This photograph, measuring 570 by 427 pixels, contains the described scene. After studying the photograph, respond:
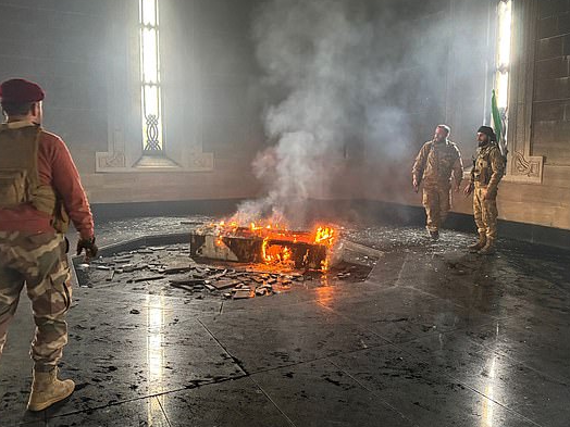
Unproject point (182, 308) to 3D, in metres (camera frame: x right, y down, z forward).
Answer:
(-1.02, 0.94, 4.86)

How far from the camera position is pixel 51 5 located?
11656mm

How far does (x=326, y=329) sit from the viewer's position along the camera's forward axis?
433cm

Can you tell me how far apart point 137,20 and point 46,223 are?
11282 millimetres

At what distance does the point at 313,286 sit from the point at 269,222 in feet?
15.0

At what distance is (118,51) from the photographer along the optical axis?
12.4m

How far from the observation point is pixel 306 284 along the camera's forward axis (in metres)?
6.37

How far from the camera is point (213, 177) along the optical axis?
13804 millimetres

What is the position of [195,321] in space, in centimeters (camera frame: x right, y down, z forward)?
(-82, 99, 450)

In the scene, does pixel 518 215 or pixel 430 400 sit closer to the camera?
pixel 430 400

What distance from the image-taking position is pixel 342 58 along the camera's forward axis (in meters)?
13.7

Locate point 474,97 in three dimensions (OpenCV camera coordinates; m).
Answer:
(4.26, -2.61, 10.88)

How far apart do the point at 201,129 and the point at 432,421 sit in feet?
38.4

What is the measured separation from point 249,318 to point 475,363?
2001 millimetres

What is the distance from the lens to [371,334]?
4.23m

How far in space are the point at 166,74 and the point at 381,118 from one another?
5.90 metres

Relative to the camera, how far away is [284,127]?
47.3 ft

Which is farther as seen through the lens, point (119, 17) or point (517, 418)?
point (119, 17)

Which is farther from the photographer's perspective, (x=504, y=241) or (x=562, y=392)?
(x=504, y=241)

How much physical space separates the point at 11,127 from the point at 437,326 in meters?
3.71

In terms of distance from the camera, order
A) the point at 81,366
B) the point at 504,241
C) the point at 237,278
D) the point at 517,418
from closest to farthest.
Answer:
the point at 517,418
the point at 81,366
the point at 237,278
the point at 504,241

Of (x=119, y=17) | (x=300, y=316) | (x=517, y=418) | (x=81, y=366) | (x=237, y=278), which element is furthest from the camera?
(x=119, y=17)

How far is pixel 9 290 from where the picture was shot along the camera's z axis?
9.33 ft
